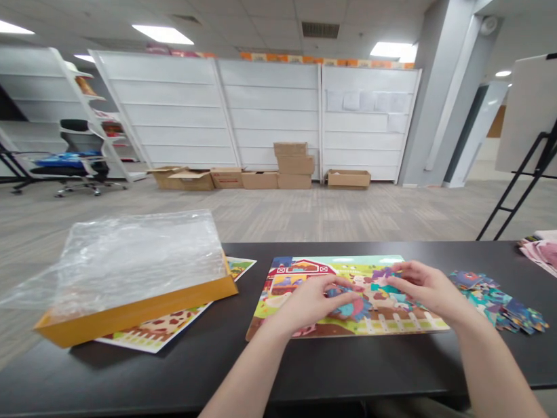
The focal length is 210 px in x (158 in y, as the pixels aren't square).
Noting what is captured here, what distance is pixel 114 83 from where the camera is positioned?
269.5 cm

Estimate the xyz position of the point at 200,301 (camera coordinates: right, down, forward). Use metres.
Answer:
(-0.129, 0.212, 0.397)

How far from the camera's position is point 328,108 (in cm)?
254.9

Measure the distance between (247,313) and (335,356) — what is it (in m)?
0.165

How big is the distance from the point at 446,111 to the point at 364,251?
7.929 feet

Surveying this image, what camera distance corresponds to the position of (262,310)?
35.7 centimetres

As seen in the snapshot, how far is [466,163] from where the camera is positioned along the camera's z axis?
2425 millimetres

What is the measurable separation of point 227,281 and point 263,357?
193 mm

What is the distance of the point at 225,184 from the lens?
10.463 ft

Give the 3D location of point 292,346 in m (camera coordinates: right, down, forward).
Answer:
(0.018, 0.263, 0.288)

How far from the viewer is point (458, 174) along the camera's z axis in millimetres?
2481

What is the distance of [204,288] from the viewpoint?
397 mm

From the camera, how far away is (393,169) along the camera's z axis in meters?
2.808

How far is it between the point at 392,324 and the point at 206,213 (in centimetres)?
42.9

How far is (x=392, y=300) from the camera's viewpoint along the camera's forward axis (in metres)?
0.318

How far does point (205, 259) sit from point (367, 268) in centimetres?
32.6

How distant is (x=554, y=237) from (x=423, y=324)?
1.697 feet

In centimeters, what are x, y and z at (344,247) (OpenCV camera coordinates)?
(51.0, 40.0, 154.9)
